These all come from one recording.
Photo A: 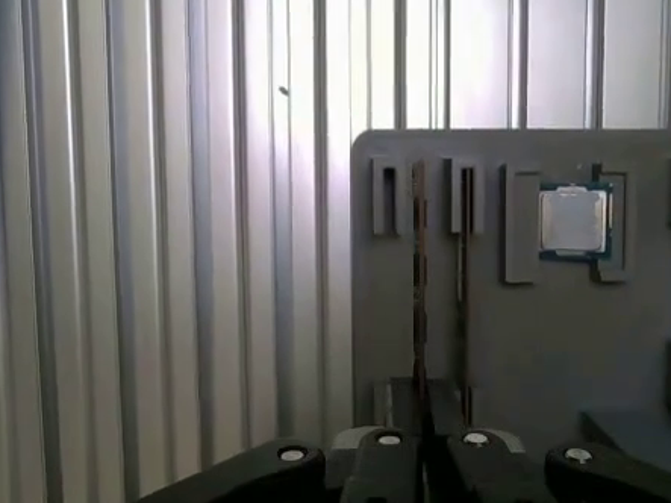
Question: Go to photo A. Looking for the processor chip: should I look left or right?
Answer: right

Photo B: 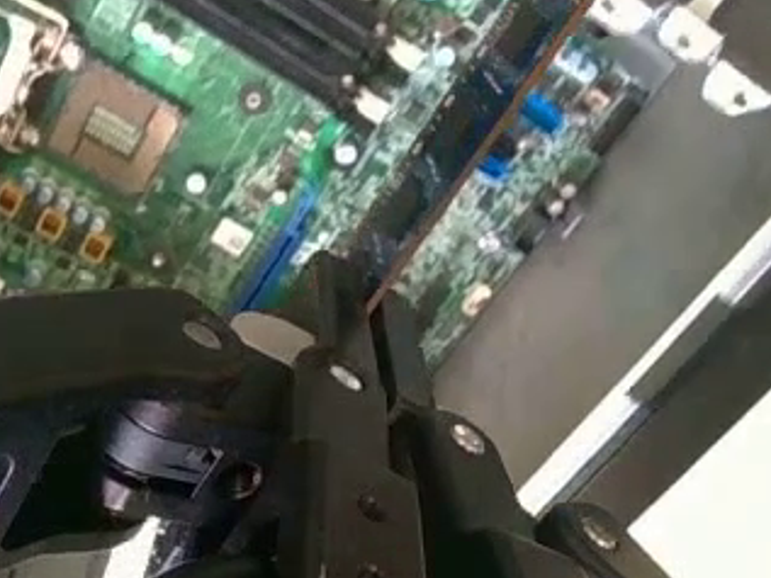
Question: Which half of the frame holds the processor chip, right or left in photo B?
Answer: left

